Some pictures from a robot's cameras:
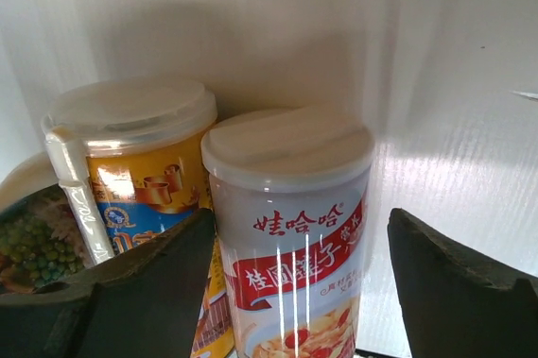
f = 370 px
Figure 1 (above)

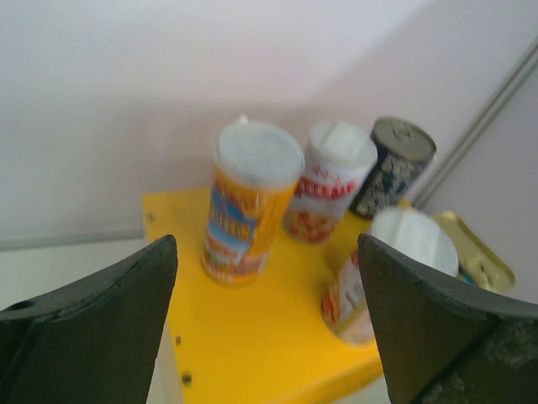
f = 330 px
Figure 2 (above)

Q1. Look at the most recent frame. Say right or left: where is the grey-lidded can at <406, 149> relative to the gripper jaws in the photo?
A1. Right

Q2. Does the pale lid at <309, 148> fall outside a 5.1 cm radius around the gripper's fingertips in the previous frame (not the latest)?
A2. No

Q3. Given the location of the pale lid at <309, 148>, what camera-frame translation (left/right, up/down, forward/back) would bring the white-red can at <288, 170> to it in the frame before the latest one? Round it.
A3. 1 cm right; 1 cm up; 1 cm forward

